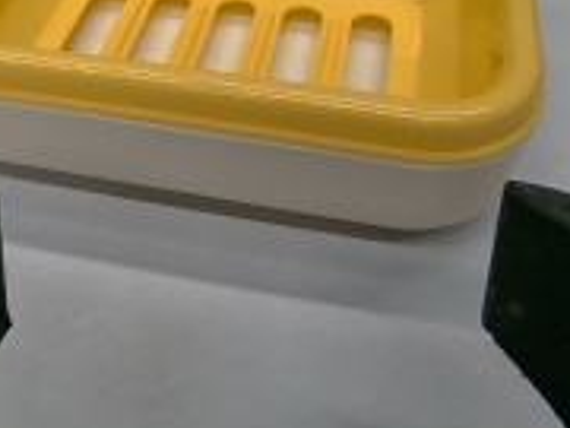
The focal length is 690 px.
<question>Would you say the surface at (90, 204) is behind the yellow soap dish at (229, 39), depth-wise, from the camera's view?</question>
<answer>no</answer>
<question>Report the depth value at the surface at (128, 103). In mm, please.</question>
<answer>approx. 123 millimetres</answer>
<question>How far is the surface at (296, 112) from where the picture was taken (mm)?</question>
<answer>approx. 121 millimetres</answer>
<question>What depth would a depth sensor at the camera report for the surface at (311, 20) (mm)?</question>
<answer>approx. 182 millimetres</answer>
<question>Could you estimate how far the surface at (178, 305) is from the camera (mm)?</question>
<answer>approx. 135 millimetres</answer>
